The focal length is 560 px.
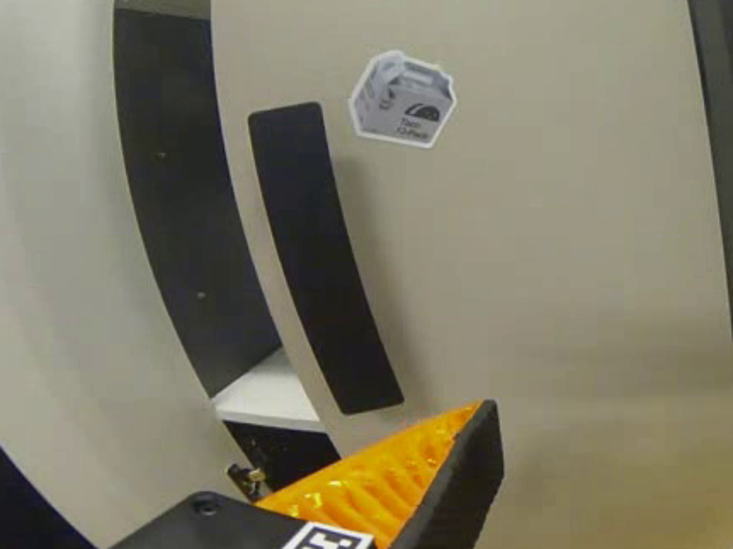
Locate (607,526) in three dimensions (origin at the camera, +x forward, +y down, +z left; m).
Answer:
(0.351, 0.230, -0.155)

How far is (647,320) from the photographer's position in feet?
0.94

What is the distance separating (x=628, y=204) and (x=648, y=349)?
106 mm

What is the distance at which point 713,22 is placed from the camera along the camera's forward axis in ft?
0.71

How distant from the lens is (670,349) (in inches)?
11.46

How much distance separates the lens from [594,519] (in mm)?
349

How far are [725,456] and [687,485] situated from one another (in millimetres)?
39

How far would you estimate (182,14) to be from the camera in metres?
0.69

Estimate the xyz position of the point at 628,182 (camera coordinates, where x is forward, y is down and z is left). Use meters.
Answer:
(0.261, -0.056, -0.140)

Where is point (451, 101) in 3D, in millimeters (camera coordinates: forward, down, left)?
(263, -100, -40)

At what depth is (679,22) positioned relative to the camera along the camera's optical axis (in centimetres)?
22.3

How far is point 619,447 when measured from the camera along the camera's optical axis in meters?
0.32

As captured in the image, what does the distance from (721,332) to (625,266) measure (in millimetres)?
88

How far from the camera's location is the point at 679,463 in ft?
1.06

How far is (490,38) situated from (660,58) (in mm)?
96

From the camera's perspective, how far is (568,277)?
0.28 meters

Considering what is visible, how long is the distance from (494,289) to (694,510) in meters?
0.28

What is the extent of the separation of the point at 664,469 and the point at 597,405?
93 mm
